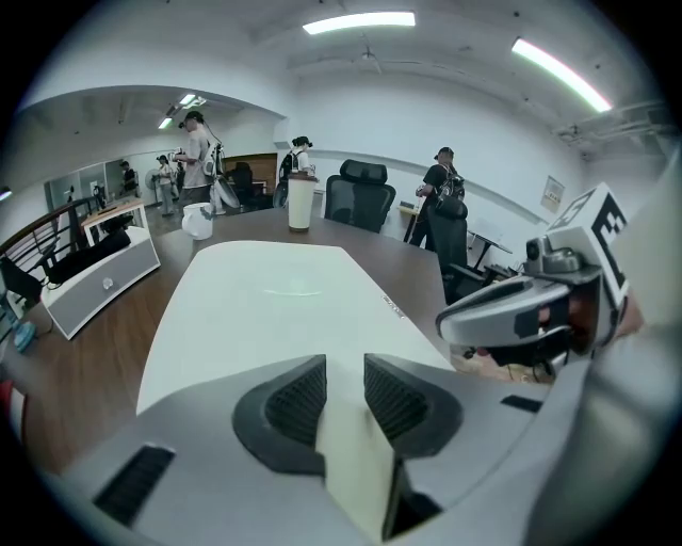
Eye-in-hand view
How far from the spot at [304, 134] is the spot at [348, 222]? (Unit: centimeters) From the spot at [348, 222] to the spot at [304, 134] it is 266.1 cm.
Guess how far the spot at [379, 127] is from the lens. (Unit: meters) Looking through the camera, the spot at [379, 127] is about 1.989 m away.
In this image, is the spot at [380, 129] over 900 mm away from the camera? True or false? true
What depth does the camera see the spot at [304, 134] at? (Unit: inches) In camera coordinates, the spot at [304, 134] has a depth of 94.2 in.
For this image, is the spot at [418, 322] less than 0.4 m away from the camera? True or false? true
